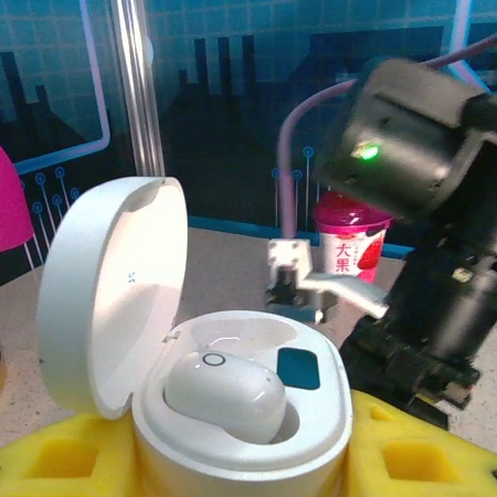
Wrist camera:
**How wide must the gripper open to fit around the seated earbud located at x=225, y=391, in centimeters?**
To fit around the seated earbud located at x=225, y=391, the fingers should spread 1.1 centimeters.

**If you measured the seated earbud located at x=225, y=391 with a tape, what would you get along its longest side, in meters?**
From one end to the other, the seated earbud located at x=225, y=391 is roughly 0.020 meters.

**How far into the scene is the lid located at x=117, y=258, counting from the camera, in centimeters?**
The lid located at x=117, y=258 appears at a camera distance of 8.4 centimeters.

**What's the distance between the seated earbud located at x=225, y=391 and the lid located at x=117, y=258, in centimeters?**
The vector from the seated earbud located at x=225, y=391 to the lid located at x=117, y=258 has a length of 3.5 centimeters.

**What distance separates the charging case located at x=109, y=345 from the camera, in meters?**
The charging case located at x=109, y=345 is at a depth of 0.080 meters.

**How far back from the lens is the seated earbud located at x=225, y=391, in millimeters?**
From the viewpoint of this photo, the seated earbud located at x=225, y=391 is 66 millimeters away.

